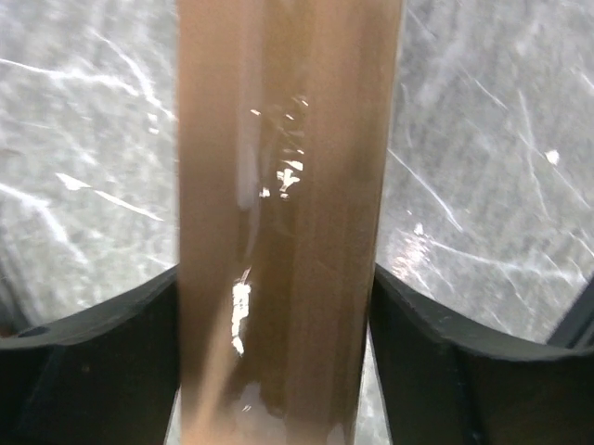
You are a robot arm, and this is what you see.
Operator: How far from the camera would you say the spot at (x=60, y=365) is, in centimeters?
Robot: Its depth is about 6.1 centimeters.
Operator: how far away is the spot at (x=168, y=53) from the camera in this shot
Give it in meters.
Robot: About 0.281 meters from the camera.
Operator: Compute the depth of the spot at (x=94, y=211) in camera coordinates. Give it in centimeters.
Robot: I'd estimate 31.8 centimeters.
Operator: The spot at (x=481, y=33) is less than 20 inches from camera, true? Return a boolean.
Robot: true
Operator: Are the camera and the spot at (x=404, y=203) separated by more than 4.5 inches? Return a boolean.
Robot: true
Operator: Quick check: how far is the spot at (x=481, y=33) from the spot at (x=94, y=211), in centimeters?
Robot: That's roughly 33.7 centimeters.
